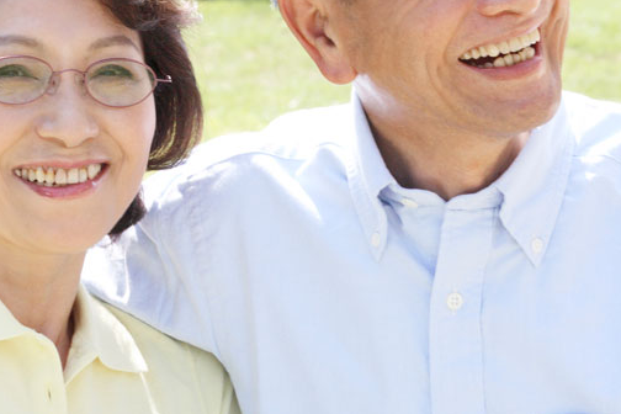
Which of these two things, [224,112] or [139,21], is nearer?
[139,21]

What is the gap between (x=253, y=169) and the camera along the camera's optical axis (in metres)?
2.46

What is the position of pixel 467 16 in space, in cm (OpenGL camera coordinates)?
(26, 31, -226)

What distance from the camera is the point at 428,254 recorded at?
228 cm

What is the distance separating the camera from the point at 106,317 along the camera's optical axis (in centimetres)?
231

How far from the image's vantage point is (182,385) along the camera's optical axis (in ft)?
7.64

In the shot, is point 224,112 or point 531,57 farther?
point 224,112

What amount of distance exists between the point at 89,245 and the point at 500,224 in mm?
657

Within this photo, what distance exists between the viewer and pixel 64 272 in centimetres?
224

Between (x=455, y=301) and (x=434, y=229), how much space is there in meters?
0.15

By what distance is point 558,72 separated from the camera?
7.40 feet

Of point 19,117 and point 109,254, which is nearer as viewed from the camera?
point 19,117

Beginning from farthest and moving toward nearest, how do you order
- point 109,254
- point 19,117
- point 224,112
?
point 224,112
point 109,254
point 19,117

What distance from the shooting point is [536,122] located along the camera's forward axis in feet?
7.21

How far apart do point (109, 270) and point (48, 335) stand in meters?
0.28

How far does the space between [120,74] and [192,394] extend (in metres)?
0.56

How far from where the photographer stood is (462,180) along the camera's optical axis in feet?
7.63

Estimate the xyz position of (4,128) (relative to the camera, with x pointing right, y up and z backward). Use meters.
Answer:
(-0.46, 0.12, -2.07)

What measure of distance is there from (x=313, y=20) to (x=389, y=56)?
217 millimetres

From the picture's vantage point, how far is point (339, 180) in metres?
2.39

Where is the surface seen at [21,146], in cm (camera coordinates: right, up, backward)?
(-44, 9, -208)

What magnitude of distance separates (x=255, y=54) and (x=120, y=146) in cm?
546

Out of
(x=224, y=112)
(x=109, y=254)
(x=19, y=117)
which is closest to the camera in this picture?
(x=19, y=117)
